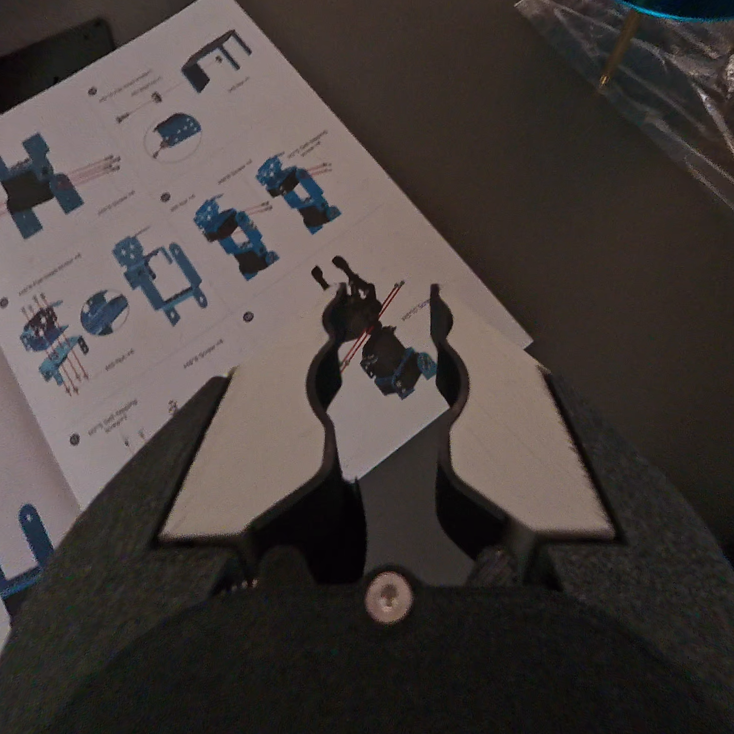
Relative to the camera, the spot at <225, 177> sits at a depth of 221 mm.
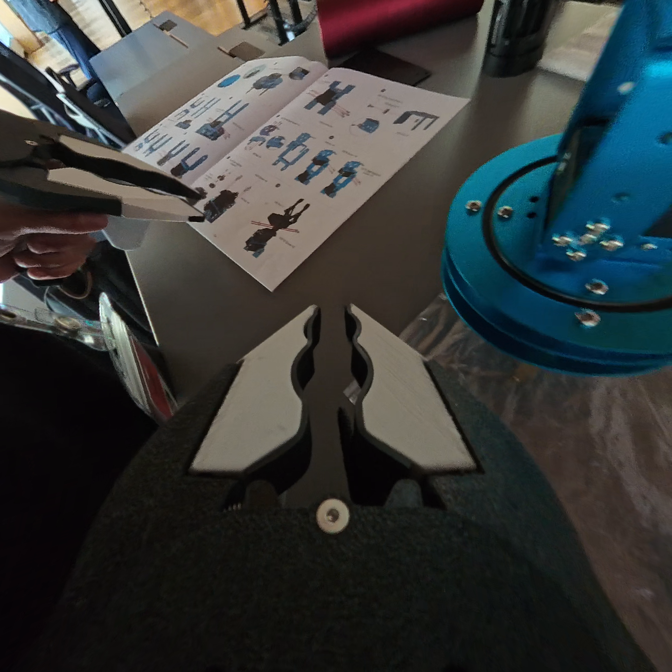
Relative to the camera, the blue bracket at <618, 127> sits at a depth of 70 mm.
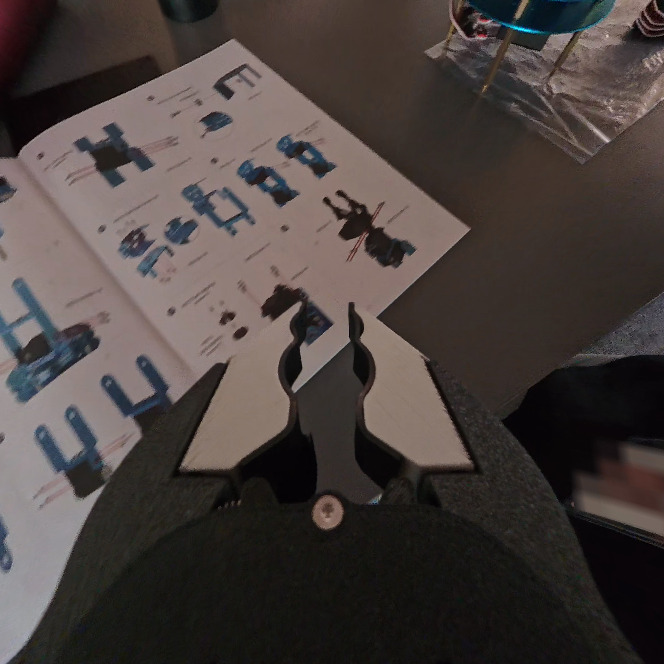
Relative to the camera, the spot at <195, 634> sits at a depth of 38 mm.
